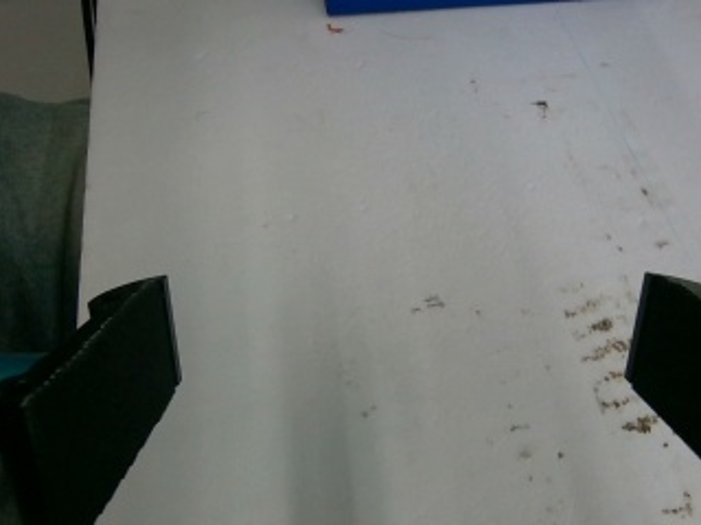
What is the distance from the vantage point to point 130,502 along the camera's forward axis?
18.8 cm

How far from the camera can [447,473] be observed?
19.6 centimetres

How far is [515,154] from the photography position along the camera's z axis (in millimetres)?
264

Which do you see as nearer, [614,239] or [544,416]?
[544,416]

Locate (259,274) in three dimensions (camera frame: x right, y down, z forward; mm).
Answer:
(-44, 6, 230)

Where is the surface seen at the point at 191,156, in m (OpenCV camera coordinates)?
(-0.085, -0.057, 0.256)

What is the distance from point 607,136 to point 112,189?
0.27 metres

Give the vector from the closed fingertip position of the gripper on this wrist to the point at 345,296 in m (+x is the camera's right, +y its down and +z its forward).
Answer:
(-0.011, 0.010, 0.114)

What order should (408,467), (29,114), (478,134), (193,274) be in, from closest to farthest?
(408,467) < (193,274) < (478,134) < (29,114)

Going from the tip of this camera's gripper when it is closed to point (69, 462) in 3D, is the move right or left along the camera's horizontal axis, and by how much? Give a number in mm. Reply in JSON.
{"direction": "left", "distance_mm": 47}

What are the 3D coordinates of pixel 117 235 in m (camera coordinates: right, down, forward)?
(-0.116, -0.014, 0.235)

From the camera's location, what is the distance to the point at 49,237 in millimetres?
333

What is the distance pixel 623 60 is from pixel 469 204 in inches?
6.06

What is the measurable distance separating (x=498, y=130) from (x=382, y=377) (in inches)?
6.15

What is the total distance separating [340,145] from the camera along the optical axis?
26.2 centimetres

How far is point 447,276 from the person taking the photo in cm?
23.2

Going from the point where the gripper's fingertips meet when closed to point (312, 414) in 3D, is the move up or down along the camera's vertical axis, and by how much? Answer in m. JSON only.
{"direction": "down", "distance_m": 0.059}

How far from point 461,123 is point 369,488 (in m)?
0.20

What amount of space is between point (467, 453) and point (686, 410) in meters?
0.13

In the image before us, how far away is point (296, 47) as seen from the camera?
0.956ft

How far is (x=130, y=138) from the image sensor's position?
259mm

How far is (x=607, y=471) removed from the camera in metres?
0.20

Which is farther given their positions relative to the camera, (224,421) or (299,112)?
(299,112)

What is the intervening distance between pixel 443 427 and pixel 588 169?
16.3 cm

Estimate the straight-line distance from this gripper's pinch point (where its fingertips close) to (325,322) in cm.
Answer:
11.2

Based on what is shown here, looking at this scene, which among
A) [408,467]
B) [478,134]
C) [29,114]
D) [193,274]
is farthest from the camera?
[29,114]

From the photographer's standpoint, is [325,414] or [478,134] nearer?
[325,414]
